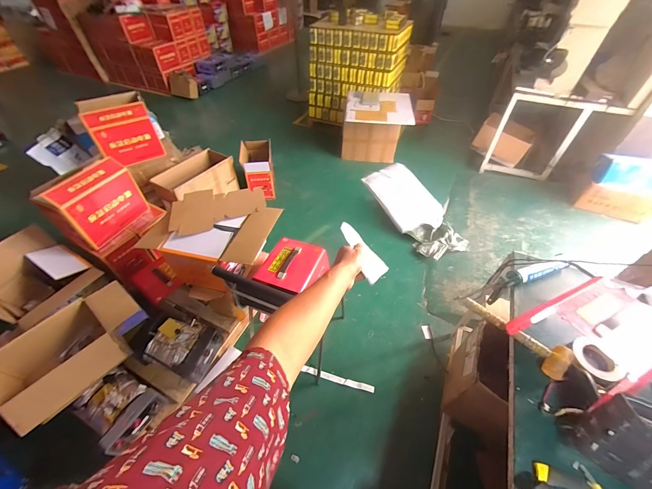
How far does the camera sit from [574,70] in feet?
6.64

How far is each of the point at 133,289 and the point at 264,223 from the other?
819mm

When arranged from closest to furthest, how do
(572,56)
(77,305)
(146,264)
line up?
(77,305), (146,264), (572,56)

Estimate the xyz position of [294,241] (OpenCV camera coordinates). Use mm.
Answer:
(-151, -13, 1330)

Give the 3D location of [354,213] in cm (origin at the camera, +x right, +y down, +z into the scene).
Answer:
(23.1, -25.9, 230.6)

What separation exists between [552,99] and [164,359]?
309.5cm

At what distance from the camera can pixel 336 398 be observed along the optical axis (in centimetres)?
139.4

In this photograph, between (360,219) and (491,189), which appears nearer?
(360,219)

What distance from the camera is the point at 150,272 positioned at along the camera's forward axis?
1.55 meters

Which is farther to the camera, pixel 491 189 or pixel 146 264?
pixel 491 189

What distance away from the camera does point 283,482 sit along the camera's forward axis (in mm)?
1160

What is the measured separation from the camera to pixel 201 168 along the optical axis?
233.1 centimetres

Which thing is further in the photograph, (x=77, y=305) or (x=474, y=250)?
(x=474, y=250)

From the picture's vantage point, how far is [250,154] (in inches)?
99.65

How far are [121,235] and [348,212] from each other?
153.5 centimetres

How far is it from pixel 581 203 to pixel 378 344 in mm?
1999

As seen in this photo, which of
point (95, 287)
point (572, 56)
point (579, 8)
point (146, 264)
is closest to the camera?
point (95, 287)

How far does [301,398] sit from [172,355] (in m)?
0.63

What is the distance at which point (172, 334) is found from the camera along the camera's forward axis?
1320 millimetres

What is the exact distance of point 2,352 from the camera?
97.9 centimetres

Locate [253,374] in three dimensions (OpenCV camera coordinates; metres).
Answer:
(-0.077, 0.138, 0.297)

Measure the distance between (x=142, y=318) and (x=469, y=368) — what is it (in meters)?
1.47

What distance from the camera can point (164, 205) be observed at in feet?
6.93
